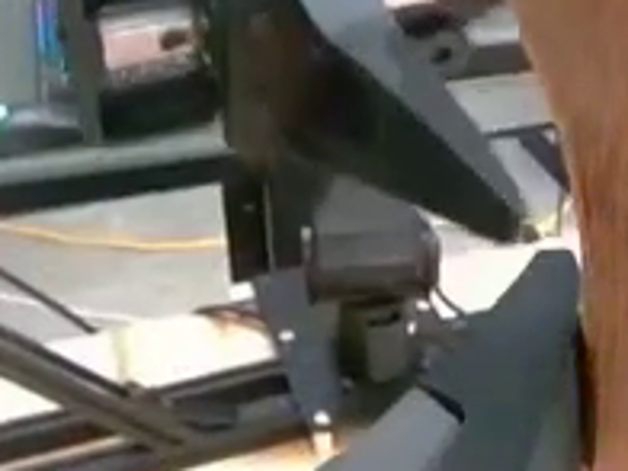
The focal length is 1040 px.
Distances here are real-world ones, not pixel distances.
Pixel (603, 293) and pixel (78, 450) are 28 in apart.
Pixel (418, 1) and pixel (350, 193) are 17 in apart.
Pixel (267, 462) and pixel (309, 459) are 1 in apart.
The distance between the lens and pixel (603, 293) is 3 in.
